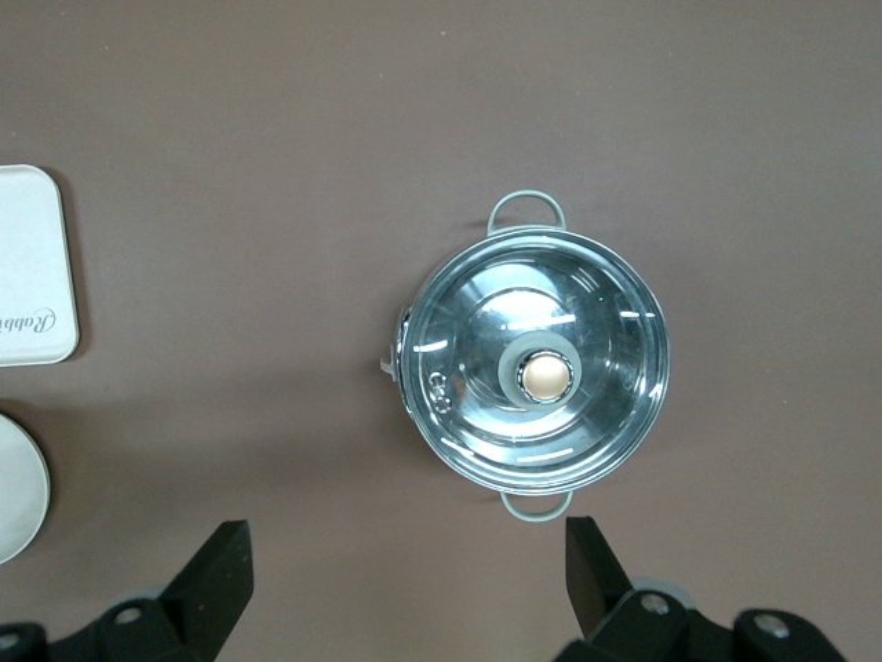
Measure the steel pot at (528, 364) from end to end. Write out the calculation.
Actual size ~ 24.1 cm
Edges: (443, 460), (625, 262)
Size in pixels = sqrt((625 - 443)**2 + (460 - 262)**2) = 269 px
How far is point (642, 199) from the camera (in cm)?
58.9
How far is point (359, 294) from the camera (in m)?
0.601
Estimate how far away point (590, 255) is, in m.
0.479
